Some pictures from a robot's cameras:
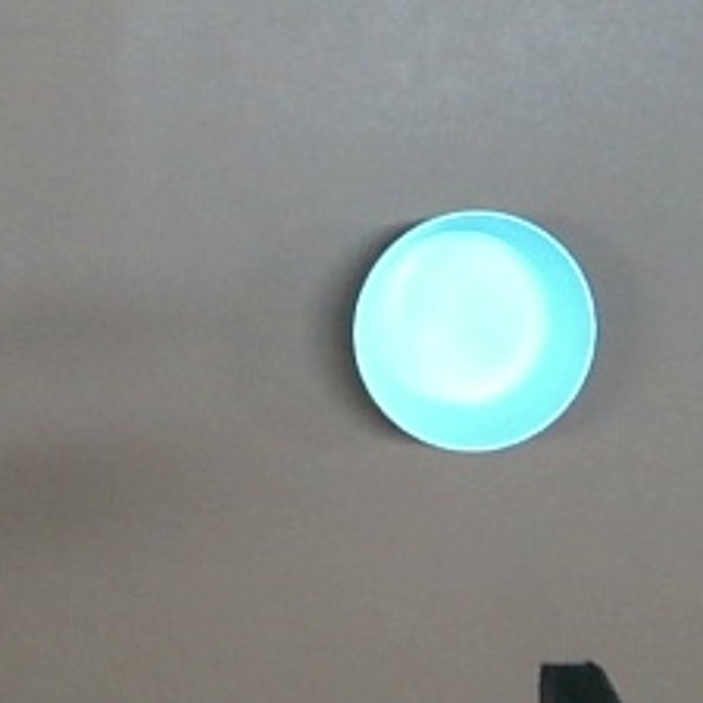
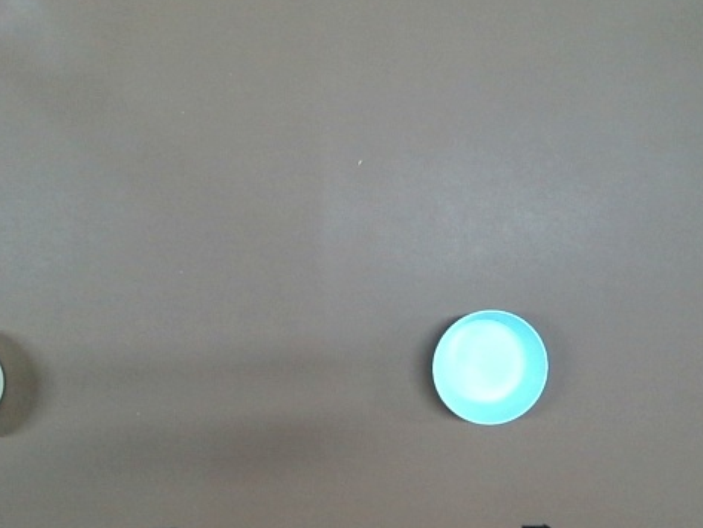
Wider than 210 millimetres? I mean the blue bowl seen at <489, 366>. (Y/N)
N

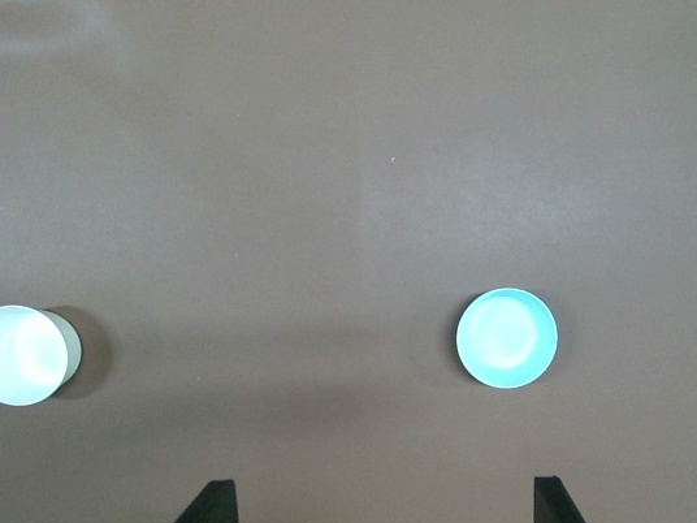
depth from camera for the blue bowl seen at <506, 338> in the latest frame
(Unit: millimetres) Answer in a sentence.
By my estimate, the blue bowl seen at <506, 338> in the latest frame is 636 millimetres from the camera.

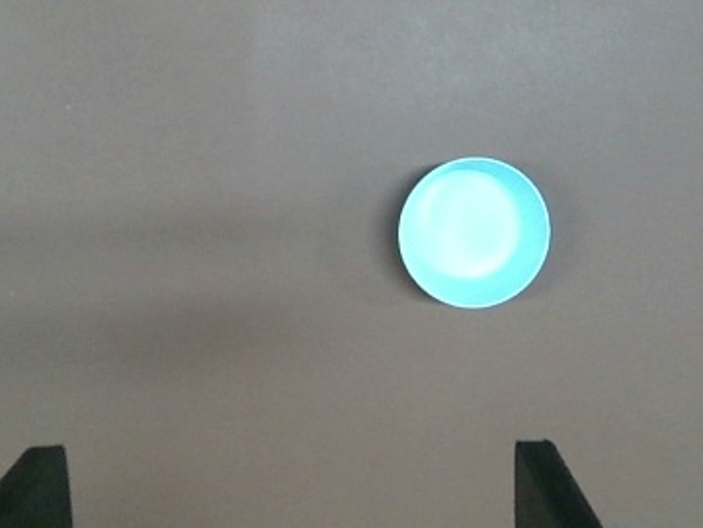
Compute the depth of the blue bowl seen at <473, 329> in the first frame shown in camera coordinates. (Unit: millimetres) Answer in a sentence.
From the lens, the blue bowl seen at <473, 329> in the first frame shown is about 636 millimetres away.

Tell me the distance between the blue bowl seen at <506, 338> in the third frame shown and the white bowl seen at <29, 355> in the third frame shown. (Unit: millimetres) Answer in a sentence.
Measured in 3D, the distance from the blue bowl seen at <506, 338> in the third frame shown to the white bowl seen at <29, 355> in the third frame shown is 583 millimetres.

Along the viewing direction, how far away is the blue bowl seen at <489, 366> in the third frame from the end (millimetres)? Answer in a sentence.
Relative to the camera, the blue bowl seen at <489, 366> in the third frame from the end sits at a depth of 636 millimetres.

